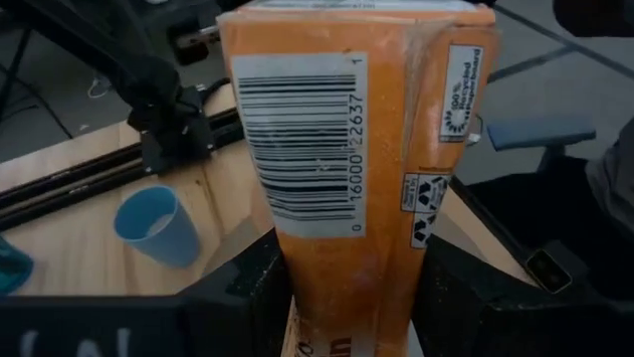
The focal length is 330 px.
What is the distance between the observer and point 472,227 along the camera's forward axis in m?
0.433

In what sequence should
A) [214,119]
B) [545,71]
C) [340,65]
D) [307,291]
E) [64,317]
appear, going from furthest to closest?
1. [545,71]
2. [214,119]
3. [307,291]
4. [340,65]
5. [64,317]

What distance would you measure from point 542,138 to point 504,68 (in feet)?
5.088

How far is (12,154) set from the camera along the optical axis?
1.966 meters

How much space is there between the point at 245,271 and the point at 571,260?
400mm

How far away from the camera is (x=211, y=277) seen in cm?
6.7

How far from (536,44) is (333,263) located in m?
2.816

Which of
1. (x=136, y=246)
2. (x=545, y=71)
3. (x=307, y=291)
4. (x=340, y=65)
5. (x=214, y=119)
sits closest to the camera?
(x=340, y=65)

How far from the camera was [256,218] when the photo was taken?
48.2cm

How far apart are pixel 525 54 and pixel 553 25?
18.78 inches

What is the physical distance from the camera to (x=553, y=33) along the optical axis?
90.73 inches

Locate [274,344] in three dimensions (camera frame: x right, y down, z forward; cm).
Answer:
(-1.0, 3.9, 7.6)

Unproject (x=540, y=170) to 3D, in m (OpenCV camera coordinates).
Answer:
(0.572, -0.021, 0.821)

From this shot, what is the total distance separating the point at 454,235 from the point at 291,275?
398mm

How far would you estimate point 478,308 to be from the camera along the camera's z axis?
0.197ft

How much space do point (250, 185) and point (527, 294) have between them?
0.492m

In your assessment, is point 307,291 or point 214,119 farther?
point 214,119

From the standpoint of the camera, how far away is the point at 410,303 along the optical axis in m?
0.084

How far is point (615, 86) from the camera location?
1.875m

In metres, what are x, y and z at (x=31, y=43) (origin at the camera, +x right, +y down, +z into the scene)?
(-2.591, -1.223, 2.968)

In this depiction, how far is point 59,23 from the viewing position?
15.93 inches

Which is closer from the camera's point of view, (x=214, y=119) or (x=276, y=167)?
(x=276, y=167)

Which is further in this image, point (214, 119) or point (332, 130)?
point (214, 119)
